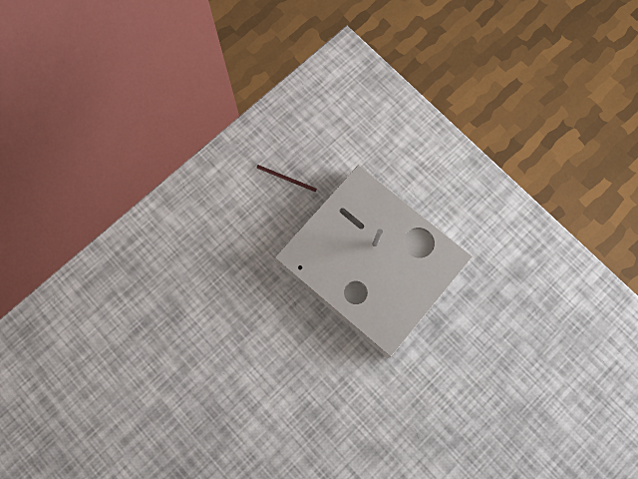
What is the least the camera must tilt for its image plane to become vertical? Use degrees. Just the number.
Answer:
76
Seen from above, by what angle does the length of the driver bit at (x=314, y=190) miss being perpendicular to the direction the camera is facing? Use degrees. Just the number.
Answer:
23
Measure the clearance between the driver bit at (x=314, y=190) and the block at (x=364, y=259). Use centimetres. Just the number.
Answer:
2
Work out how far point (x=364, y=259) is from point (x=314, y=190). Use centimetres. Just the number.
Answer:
9
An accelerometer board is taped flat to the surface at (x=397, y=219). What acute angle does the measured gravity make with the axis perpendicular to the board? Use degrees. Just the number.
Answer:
0
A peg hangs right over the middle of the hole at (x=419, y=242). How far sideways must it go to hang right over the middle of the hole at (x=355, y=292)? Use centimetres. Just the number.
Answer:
8
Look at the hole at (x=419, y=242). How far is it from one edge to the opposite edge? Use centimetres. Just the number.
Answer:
3
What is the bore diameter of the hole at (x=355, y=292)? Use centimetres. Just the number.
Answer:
2
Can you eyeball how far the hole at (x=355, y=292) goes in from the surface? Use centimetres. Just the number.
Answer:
1
